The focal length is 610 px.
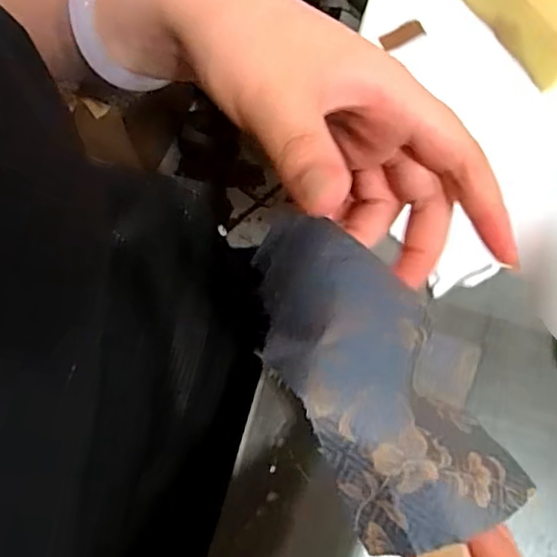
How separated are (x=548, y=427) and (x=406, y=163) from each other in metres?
0.20

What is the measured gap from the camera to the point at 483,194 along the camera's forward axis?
9.35 inches

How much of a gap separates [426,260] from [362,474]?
0.10 metres

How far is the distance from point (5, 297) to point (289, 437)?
18.8 centimetres

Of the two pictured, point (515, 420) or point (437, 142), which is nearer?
point (437, 142)

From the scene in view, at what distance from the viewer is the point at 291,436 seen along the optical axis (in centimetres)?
36.3

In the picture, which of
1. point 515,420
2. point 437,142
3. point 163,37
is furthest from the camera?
point 515,420

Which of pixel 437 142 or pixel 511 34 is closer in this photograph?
pixel 437 142

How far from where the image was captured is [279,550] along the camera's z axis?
35.5 centimetres

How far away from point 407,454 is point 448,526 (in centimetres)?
2.3

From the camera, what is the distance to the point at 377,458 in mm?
172

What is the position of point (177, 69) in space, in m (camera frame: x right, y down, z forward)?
(-0.048, -0.098, 0.276)

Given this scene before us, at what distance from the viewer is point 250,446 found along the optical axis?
1.193ft

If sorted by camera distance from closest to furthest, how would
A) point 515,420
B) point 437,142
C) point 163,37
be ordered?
1. point 437,142
2. point 163,37
3. point 515,420

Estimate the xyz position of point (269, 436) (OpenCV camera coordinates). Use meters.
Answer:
(-0.005, 0.088, 0.363)

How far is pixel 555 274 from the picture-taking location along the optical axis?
373mm

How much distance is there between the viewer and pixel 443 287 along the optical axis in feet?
1.24

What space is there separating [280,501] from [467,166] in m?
0.22

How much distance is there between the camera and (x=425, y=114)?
0.23m

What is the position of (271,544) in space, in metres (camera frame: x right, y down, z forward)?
(-0.004, 0.143, 0.356)

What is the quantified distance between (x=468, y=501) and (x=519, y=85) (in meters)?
0.32

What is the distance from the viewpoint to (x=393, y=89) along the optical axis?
0.22 metres

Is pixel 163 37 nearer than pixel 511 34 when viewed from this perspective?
Yes
